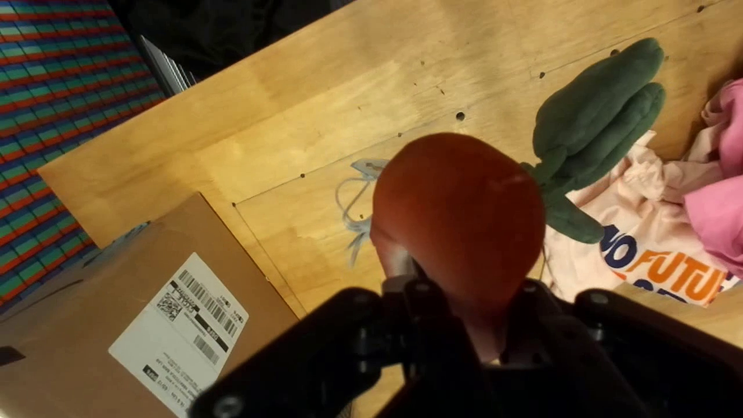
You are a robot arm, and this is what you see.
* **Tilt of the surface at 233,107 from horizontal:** 0°
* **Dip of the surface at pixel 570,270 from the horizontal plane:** 18°
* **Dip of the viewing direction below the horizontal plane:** 64°
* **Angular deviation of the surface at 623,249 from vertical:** 76°
